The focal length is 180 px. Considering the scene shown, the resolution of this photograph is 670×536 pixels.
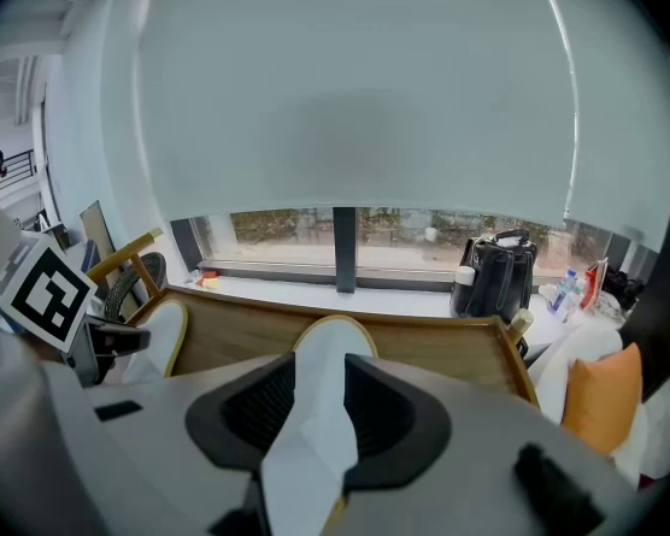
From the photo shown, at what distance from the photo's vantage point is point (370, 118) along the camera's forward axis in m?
0.406

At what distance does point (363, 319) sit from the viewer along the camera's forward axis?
24.3cm

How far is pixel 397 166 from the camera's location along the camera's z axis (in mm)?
460

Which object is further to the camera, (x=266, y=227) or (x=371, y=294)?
(x=266, y=227)

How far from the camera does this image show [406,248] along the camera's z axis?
0.881 m

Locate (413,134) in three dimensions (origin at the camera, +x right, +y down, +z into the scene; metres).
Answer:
(0.219, -0.357, 0.408)

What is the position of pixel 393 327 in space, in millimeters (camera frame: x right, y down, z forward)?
(79, 79, 236)

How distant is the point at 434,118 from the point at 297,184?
43.9 cm

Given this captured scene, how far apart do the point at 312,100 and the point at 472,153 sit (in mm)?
471

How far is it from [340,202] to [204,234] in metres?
0.942

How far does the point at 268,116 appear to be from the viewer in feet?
1.409

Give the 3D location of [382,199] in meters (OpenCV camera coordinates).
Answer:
(0.142, -0.201, 0.512)

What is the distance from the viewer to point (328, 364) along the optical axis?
0.632 feet

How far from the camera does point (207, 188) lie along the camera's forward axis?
0.573 meters

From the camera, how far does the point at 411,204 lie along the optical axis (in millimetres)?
505

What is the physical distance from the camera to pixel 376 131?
0.422 meters

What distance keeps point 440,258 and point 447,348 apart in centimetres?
76.4

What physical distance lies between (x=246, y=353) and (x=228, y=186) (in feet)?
1.966

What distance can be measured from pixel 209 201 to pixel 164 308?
521mm

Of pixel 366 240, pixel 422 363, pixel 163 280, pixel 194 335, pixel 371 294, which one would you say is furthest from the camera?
pixel 366 240

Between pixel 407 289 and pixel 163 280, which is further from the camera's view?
pixel 407 289

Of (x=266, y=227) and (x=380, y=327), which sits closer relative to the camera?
(x=380, y=327)

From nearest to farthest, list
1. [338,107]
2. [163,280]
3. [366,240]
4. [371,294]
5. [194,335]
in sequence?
1. [194,335]
2. [338,107]
3. [163,280]
4. [371,294]
5. [366,240]
